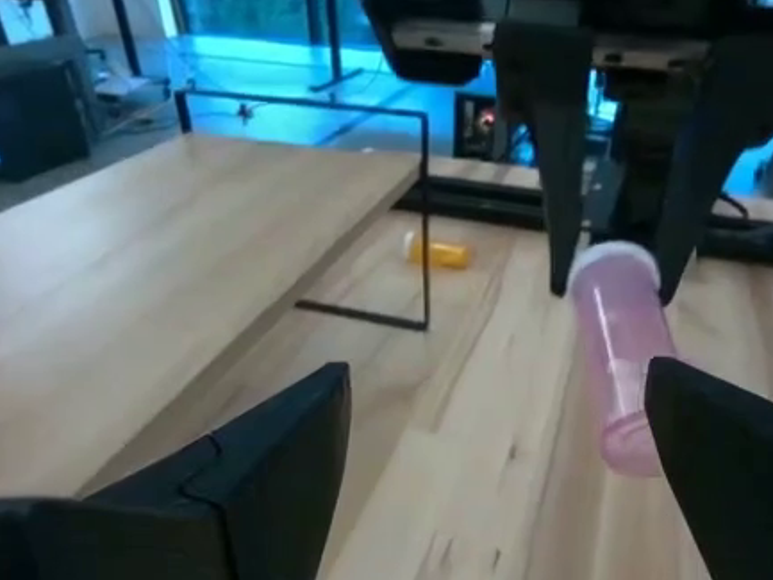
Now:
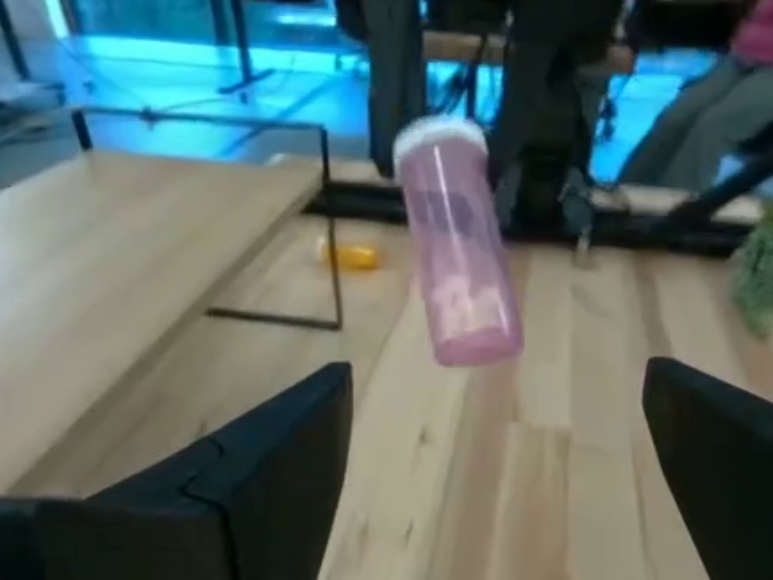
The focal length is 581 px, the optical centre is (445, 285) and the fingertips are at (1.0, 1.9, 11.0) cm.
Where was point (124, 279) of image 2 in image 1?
[214, 262]
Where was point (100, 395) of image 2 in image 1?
[183, 385]
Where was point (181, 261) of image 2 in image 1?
[273, 246]
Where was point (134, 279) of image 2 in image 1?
[225, 262]
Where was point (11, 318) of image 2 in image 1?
[99, 296]
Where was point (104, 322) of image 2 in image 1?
[192, 306]
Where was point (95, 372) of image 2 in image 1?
[179, 359]
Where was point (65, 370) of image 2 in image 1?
[148, 354]
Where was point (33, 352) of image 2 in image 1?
[117, 333]
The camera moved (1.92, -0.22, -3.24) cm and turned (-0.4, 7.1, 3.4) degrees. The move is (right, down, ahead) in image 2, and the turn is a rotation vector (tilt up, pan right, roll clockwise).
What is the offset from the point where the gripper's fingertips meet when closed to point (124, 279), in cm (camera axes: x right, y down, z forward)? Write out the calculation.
Same point in image 1: (214, 262)
Lens distortion: small
Corrected for the turn = (214, 262) rotated by (0.4, -7.1, -3.4) degrees = (125, 273)
Shift in y = 273 - 279 = -6 px, too small to triangulate
Estimated depth ≈ 29.7 cm
Right of the camera ≈ -16.6 cm
Down from the camera ≈ -0.3 cm
Offset = (right, down, depth) - fingertips = (-16.6, -0.3, 29.7) - (1.0, 1.9, 11.0) = (-17.6, -2.2, 18.7) cm
Between the fingers? no
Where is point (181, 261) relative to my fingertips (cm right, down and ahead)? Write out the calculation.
Same point in image 1: (273, 246)
Lens distortion: small
Corrected for the turn = (273, 246) rotated by (0.4, -7.1, -3.4) degrees = (189, 253)
Shift in x = 189 - 181 = 8 px, too small to triangulate
Estimated depth ≈ 31.4 cm
Right of the camera = (x - centre x) × depth / focal length = (181 - 445) × 31.4 / 581 = -14.3 cm
Down from the camera = (y - centre y) × depth / focal length = (261 - 285) × 31.4 / 581 = -1.3 cm
Offset = (right, down, depth) - fingertips = (-14.3, -1.3, 31.4) - (1.0, 1.9, 11.0) = (-15.3, -3.2, 20.4) cm
Between the fingers? no
